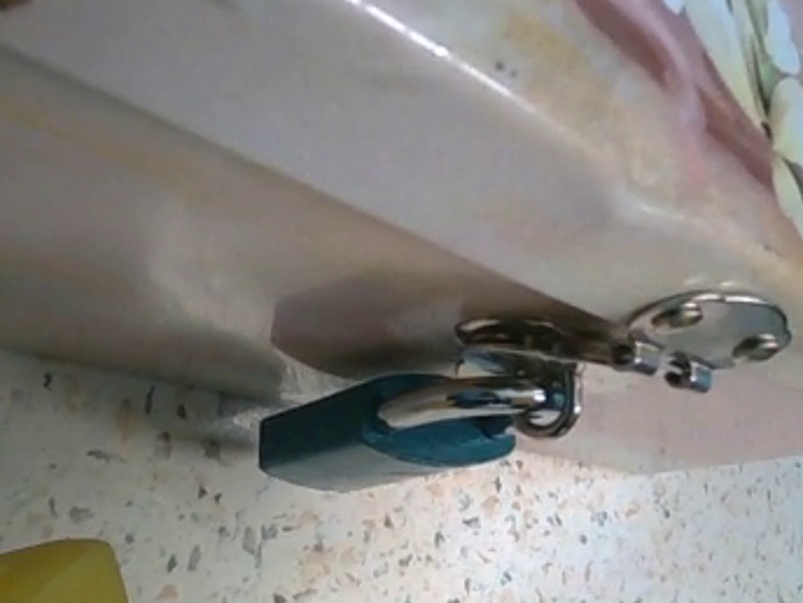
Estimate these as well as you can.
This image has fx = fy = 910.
**Reading the picture like a line of English text, which of the padlock at pixel 381,431 or the shiny metal hasp at pixel 654,335 would you reach first?**
The padlock

**Is the shiny metal hasp at pixel 654,335's pixel x-coordinate less than half the image width?**
No

